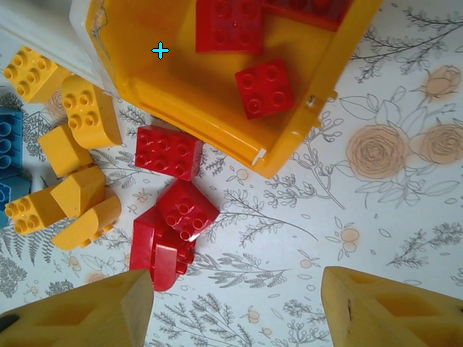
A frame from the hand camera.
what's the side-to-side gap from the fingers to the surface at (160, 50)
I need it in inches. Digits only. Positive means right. -2.0
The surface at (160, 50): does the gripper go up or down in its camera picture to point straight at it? up
